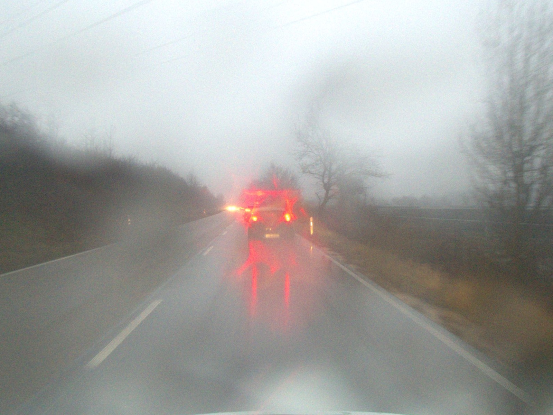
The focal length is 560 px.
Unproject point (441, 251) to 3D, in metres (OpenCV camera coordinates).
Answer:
(6.17, 1.58, 20.88)

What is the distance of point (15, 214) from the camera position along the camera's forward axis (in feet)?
77.8

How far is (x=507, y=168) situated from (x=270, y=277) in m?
8.06

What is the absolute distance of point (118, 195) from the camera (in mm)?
41824

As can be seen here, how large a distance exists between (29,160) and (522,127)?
20.8 m

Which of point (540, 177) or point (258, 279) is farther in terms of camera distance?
point (258, 279)

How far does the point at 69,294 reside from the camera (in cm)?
979

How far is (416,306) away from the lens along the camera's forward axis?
8.99m

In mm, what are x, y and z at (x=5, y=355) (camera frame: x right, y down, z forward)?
(-2839, 1474, 5850)

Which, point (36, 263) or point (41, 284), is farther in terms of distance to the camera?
point (36, 263)

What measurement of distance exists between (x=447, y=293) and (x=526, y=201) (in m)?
7.25

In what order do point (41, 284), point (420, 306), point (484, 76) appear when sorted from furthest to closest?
point (484, 76)
point (41, 284)
point (420, 306)

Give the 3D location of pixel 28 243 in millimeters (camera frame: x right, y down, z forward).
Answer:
(-9397, 1295, 21169)

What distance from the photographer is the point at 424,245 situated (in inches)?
865

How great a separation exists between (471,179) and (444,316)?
32.4 ft

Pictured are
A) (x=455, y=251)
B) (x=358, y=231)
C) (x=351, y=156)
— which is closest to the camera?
(x=455, y=251)

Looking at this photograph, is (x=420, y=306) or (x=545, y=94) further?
(x=545, y=94)

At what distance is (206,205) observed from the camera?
78.5 meters

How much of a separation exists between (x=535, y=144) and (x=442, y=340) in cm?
1056

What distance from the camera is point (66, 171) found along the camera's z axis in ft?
101

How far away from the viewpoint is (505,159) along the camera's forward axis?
51.2 feet

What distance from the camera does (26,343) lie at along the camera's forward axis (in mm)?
6377

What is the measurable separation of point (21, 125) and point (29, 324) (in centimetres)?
2032
